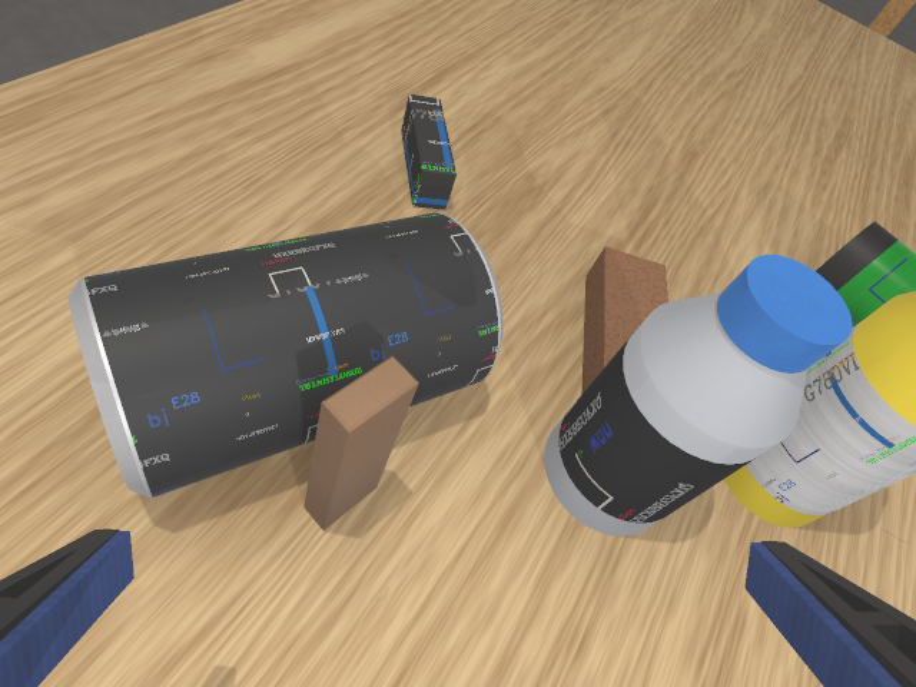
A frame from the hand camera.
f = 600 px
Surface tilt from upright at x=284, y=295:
81°
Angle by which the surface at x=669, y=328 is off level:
59°
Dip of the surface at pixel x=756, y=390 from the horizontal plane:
59°
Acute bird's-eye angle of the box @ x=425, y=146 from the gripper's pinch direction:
81°
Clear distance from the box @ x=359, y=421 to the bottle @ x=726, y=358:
6.7 centimeters
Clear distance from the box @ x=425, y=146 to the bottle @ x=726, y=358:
12.4 centimeters
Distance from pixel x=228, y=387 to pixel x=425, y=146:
17.8 centimeters
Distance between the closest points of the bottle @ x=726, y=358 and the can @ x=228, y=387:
3.4 centimeters
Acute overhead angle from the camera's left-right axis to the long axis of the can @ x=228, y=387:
29°
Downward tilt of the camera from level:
51°
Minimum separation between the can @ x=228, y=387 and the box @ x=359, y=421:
0.4 centimeters
